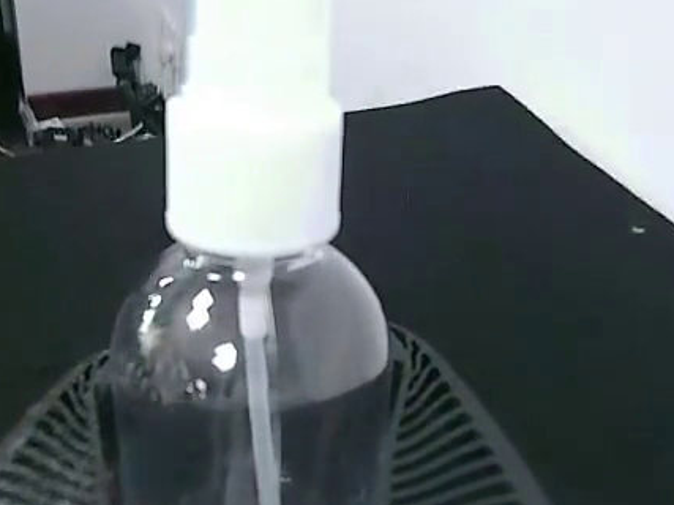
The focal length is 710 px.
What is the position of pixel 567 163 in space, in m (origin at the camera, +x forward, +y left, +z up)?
(0.458, -0.143, 0.056)

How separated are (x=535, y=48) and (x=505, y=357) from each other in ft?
0.882

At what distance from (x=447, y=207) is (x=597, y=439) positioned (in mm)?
152

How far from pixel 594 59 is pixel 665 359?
0.710 ft

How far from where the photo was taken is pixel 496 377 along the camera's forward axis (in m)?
0.331

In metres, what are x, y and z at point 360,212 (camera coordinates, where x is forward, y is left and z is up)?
(0.401, -0.013, 0.022)

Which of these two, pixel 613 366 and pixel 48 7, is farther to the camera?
pixel 48 7

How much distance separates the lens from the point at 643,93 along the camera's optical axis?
45.2 cm

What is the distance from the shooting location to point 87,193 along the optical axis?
387 millimetres

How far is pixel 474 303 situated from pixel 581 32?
226 mm

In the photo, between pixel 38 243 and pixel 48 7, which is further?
pixel 48 7

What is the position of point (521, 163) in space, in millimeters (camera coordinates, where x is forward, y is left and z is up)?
(453, -114, 56)

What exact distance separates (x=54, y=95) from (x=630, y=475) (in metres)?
1.440

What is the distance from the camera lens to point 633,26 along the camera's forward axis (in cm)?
44.3

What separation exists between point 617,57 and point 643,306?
17.4cm

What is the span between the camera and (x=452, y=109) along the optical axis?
487 mm

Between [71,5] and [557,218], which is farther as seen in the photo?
[71,5]

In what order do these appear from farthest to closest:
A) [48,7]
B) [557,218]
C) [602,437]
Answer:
[48,7]
[557,218]
[602,437]

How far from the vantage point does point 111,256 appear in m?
0.356

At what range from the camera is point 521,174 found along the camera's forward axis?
0.445m

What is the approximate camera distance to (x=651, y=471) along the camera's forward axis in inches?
12.06

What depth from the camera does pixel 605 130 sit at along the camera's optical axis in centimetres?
48.4

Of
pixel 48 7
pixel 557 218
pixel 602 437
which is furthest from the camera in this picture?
pixel 48 7
